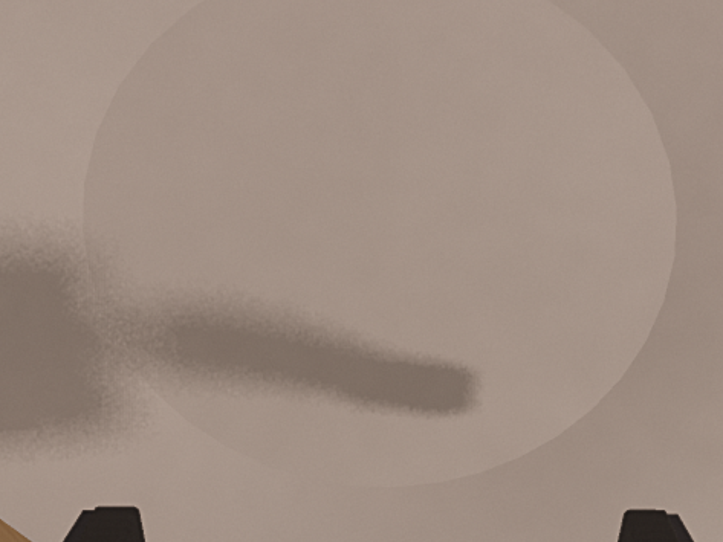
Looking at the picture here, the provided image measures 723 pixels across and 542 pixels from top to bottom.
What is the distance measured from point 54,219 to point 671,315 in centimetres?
13.5

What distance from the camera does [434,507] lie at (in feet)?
0.612

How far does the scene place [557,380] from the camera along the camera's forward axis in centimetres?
16.9

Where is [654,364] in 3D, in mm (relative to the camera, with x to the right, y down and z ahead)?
(68, 22, 164)

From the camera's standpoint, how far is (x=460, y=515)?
18.6cm

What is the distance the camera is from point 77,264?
16.0 centimetres

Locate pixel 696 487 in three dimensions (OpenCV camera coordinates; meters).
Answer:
(0.081, 0.053, 0.171)

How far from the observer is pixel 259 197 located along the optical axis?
0.498ft

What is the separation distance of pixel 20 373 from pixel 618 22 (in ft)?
0.477

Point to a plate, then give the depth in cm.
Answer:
[404,229], 15.3 cm

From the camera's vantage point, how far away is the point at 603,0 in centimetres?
12.8

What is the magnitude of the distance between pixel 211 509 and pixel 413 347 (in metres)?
0.067

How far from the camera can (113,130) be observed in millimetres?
147

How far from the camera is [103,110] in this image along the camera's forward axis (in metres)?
0.145

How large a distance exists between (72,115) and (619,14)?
4.15 inches
